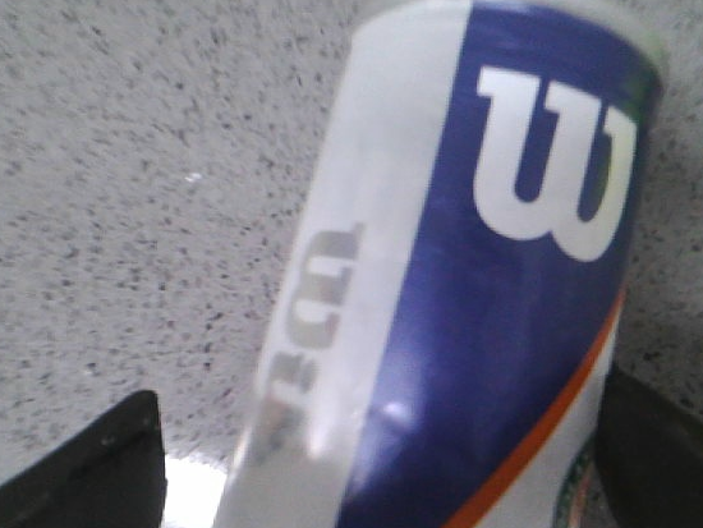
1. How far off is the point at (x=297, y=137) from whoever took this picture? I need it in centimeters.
19.7
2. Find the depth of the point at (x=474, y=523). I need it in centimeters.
9.9
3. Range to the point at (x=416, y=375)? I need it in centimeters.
10.1
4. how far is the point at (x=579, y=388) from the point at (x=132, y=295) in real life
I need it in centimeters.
13.9
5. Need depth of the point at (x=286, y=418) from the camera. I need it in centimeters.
10.8
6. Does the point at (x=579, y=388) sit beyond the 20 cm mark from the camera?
no
